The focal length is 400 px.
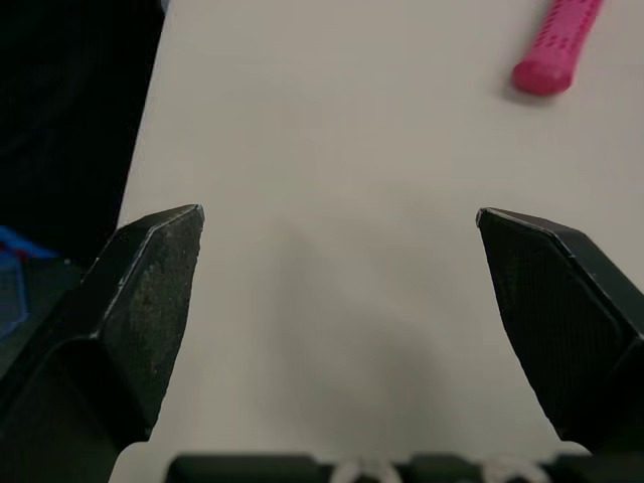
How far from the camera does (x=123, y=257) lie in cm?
6.4

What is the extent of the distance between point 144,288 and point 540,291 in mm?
69

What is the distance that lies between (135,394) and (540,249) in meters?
0.073

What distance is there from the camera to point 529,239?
2.93 inches

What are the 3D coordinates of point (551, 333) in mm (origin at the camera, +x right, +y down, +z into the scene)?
(40, 16, 68)

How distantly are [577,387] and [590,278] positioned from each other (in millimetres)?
18

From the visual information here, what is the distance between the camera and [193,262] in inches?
3.59

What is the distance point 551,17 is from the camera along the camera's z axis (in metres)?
0.176

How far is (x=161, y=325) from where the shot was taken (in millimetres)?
70

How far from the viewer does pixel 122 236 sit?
2.72 inches

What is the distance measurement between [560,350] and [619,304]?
14 mm

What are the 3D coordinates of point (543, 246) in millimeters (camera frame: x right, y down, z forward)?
(40, 1, 70)

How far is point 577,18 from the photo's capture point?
0.170 m

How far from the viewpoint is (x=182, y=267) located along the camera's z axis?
0.272 feet

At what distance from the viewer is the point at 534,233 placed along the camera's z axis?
73 millimetres

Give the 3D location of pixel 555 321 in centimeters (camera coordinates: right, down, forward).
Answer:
(4.0, 1.4, 6.7)

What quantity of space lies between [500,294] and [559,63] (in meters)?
0.128

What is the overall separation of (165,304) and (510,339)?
0.229 ft
